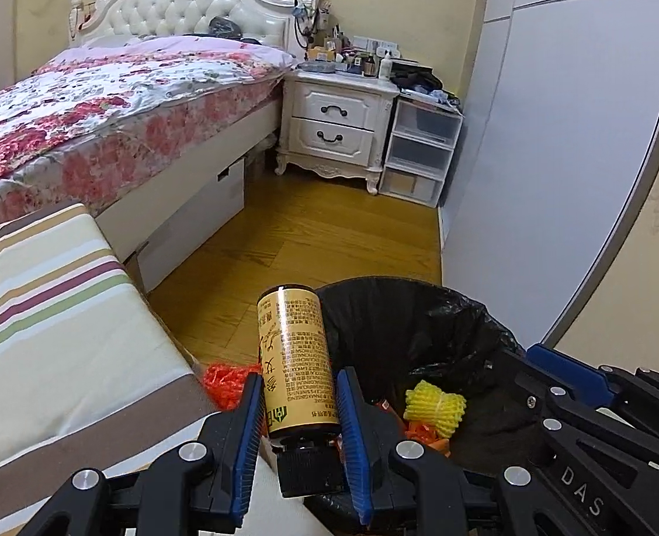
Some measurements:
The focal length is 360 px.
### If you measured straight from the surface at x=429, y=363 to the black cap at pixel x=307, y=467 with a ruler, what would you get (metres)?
Around 0.342 m

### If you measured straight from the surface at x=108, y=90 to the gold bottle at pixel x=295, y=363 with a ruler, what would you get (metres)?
Around 1.014 m

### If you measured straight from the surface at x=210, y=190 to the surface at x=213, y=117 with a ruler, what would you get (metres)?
Around 0.277 m

